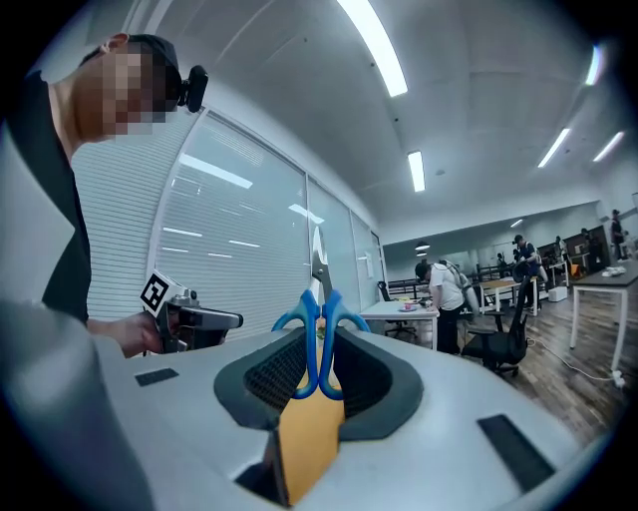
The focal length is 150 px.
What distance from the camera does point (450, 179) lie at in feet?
10.207

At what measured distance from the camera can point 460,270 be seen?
5.034ft

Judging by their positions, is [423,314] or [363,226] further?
[363,226]

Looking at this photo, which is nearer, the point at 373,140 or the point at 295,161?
the point at 295,161

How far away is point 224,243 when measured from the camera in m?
0.767

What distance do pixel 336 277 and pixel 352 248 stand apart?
71.4 cm

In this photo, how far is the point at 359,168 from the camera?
3.002 m

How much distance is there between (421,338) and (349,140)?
378.2cm

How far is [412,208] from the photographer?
3.719 m

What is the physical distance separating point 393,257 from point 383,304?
4156 millimetres

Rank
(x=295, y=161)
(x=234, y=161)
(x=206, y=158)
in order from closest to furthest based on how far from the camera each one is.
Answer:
(x=206, y=158)
(x=234, y=161)
(x=295, y=161)

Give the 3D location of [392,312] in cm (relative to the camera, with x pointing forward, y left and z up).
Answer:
(176.5, -93.6, -75.1)

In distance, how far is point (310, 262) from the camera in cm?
134.2

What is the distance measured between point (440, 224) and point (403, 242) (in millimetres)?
1098

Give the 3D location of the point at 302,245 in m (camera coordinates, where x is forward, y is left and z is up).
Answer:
(1.302, 0.147, 0.083)

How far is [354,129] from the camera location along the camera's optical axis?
2.077 meters

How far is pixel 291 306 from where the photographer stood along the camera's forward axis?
107.5cm
